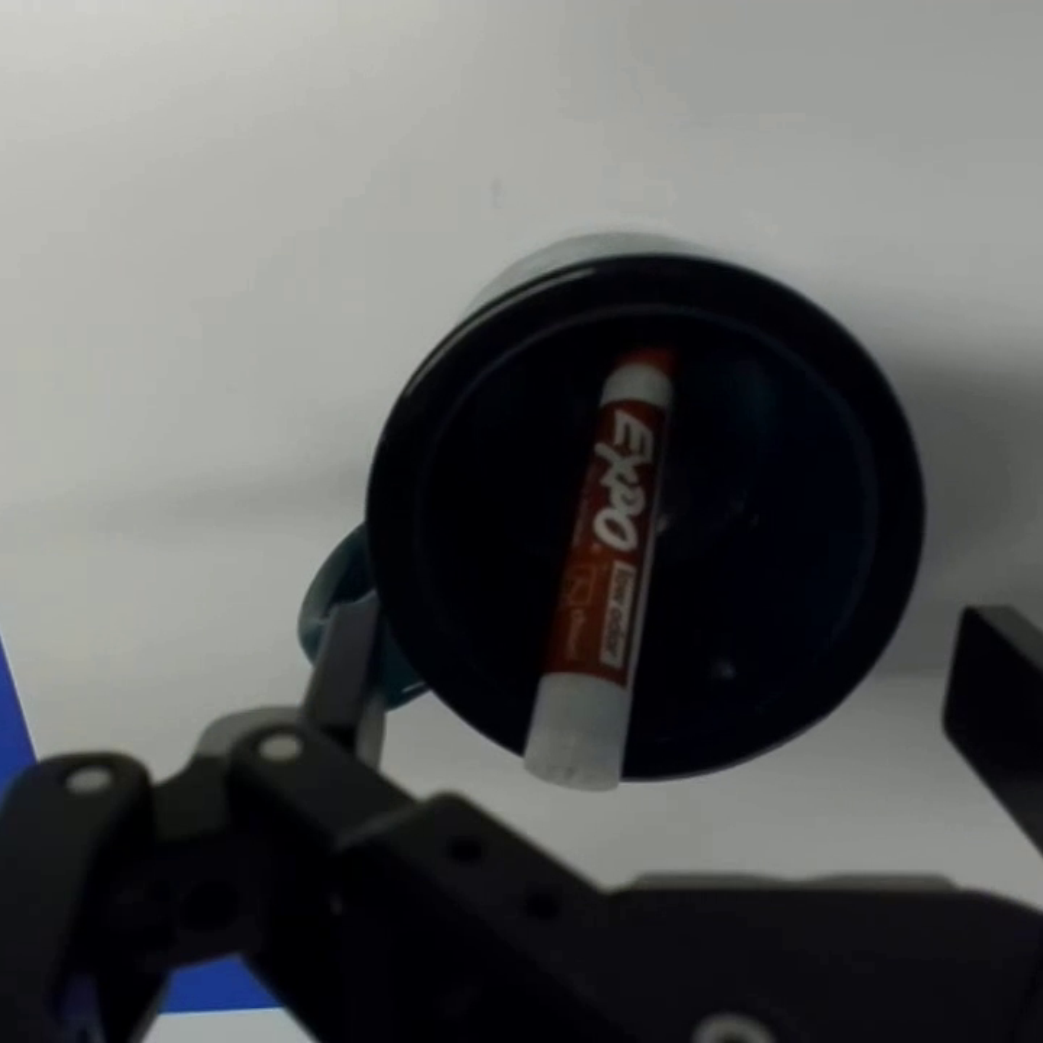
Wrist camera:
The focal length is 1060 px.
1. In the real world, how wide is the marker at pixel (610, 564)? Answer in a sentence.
The marker at pixel (610, 564) has a width of 16mm.
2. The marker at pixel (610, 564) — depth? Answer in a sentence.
Seen from the camera, the marker at pixel (610, 564) lies at a depth of 207mm.
